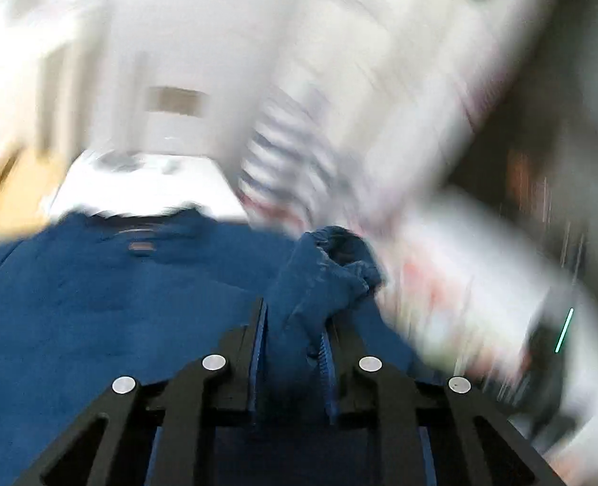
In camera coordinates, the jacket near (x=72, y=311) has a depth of 198 millimeters.
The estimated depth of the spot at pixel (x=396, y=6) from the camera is 529 millimeters.
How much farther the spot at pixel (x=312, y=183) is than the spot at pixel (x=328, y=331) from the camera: 767 millimeters.
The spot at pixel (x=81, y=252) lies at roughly 253 millimeters from the camera.
